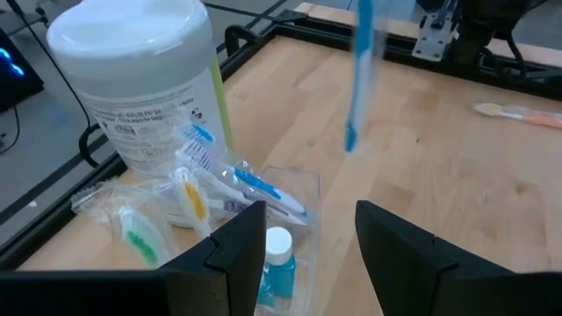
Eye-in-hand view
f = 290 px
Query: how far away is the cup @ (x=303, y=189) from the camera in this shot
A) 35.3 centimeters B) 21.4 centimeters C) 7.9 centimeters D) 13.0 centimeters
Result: A
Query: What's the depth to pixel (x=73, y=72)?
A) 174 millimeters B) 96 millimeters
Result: A
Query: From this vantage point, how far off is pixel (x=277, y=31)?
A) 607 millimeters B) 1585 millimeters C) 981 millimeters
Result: A
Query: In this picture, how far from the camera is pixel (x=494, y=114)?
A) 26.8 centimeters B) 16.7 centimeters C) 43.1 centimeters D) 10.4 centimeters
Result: C
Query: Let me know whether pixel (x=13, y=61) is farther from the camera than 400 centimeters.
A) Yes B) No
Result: B
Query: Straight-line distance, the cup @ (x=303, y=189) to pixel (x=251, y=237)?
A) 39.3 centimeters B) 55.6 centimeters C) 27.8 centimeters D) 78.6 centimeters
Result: C
